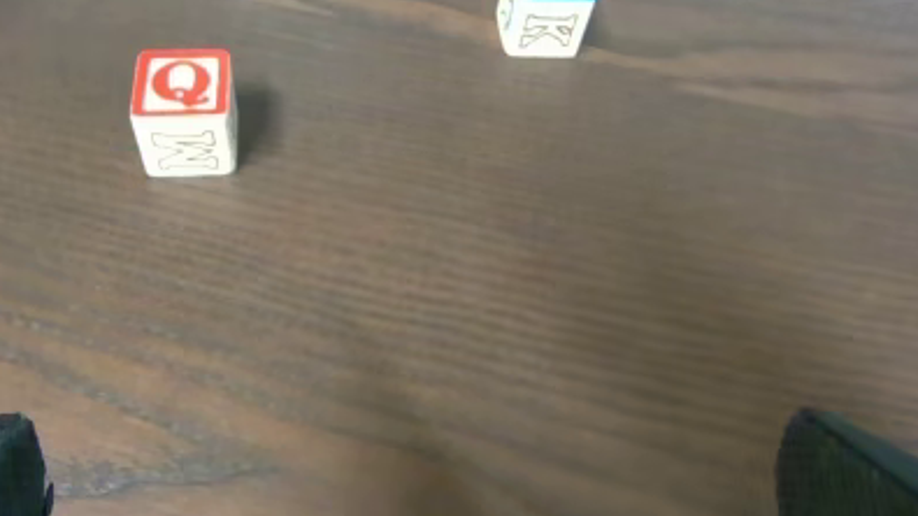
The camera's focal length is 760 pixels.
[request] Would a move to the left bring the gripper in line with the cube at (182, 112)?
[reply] yes
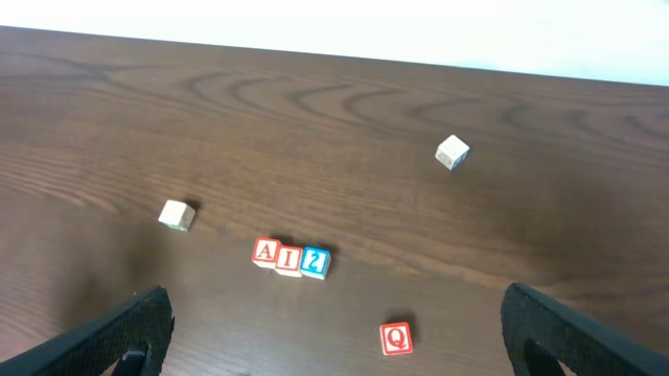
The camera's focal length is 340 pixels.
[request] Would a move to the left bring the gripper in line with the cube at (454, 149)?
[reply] no
